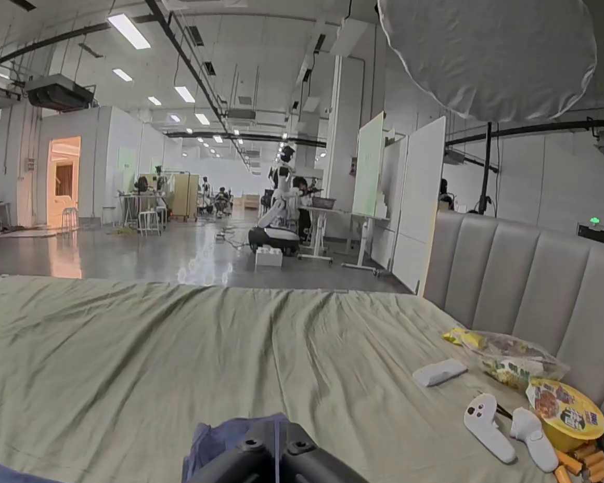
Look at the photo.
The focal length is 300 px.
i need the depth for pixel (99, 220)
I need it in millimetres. 5806
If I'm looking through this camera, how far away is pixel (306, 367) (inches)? 20.8
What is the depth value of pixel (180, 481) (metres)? 0.234
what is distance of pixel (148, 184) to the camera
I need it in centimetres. 589.1
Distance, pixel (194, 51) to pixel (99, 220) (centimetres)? 468.3
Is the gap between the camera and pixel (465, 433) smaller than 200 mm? no
